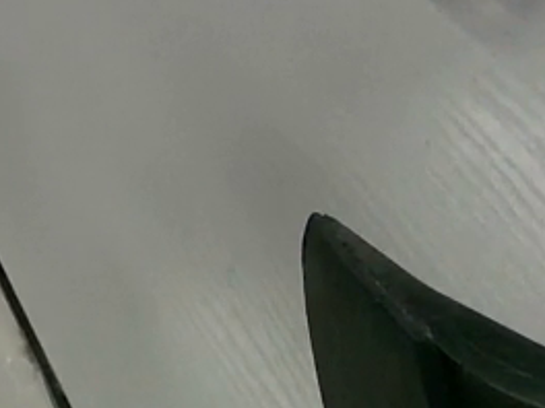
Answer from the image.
**What's the camera depth reading for the spot at (207, 400)?
A) 26.9 cm
B) 16.3 cm**
A

**Judging from the image, how far is the spot at (44, 404) from the spot at (207, 400)?
A) 27.0 cm
B) 12.9 cm
C) 6.2 cm
D) 56.2 cm**
C

**Straight-line distance, the spot at (95, 213) to the spot at (296, 75)?
A) 19.5 cm
B) 42.3 cm
C) 9.0 cm**
C

**What's the distance from my viewpoint to the spot at (296, 75)?
A) 28.6 cm
B) 60.6 cm**
A

